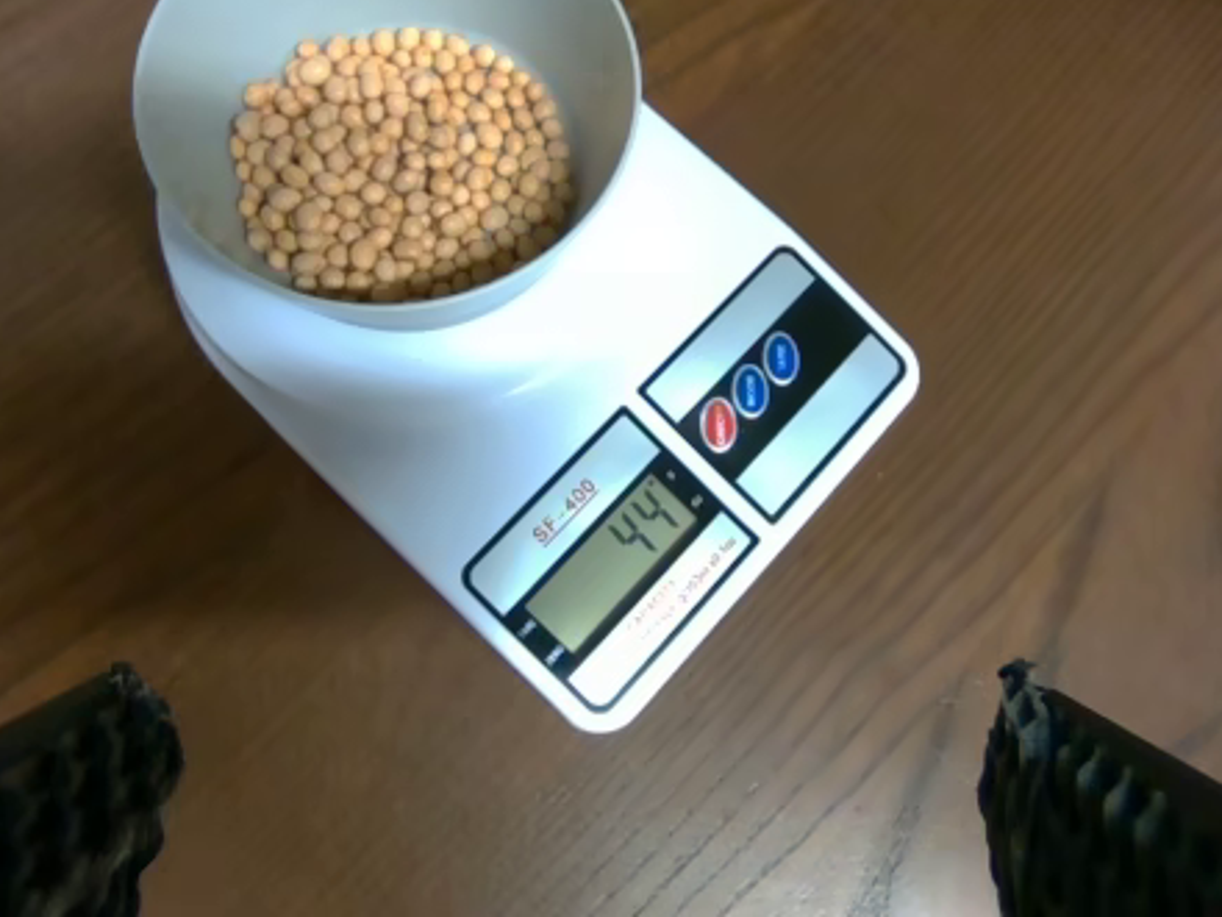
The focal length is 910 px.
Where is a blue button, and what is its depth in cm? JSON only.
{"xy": [781, 345], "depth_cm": 27.3}
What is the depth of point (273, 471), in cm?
27.0
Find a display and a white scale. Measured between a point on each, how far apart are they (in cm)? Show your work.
Display: at (645, 526), depth ≈ 25.6 cm
White scale: at (590, 445), depth ≈ 25.7 cm
Difference in the image plane ≈ 2.8 cm
Depth difference = 25.7 - 25.6 = 0.1 cm
Straight-line distance = sqrt(difference in the image plane^2 + depth difference^2) = sqrt(2.8^2 + 0.1^2) = 2.8 cm
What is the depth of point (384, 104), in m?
0.253
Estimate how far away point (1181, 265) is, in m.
0.315
